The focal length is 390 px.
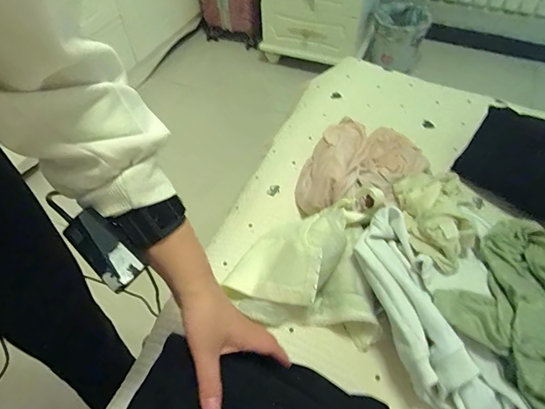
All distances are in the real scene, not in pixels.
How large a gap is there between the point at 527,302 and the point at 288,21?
1.35m

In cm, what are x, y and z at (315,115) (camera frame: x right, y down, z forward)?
(8.5, -17.4, 76.2)

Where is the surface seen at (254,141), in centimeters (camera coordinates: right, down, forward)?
(-8.3, -28.7, 177.0)

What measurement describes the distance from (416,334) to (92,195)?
13.60 inches

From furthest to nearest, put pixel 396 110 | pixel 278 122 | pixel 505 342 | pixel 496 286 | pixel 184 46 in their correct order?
pixel 184 46, pixel 278 122, pixel 396 110, pixel 496 286, pixel 505 342

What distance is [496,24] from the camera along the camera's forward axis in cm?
168.4

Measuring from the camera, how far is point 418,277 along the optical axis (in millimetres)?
460

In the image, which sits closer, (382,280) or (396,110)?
(382,280)

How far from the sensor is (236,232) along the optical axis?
0.61m

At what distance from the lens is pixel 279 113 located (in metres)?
1.65

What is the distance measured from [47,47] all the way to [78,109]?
47 mm

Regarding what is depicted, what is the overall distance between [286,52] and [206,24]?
0.44 metres

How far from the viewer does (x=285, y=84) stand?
1.63 m

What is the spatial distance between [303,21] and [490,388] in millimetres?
1376

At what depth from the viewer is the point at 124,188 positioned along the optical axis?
31.7cm

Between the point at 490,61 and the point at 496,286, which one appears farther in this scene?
the point at 490,61

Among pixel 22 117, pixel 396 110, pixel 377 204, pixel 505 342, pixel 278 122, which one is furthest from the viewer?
pixel 278 122

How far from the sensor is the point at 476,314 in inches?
16.71

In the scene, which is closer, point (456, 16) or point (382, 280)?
point (382, 280)

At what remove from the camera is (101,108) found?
0.29m

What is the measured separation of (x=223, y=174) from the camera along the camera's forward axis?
1881 millimetres

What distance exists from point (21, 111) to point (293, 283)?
325 mm

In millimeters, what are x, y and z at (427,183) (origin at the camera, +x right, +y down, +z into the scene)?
(225, -31, 563)
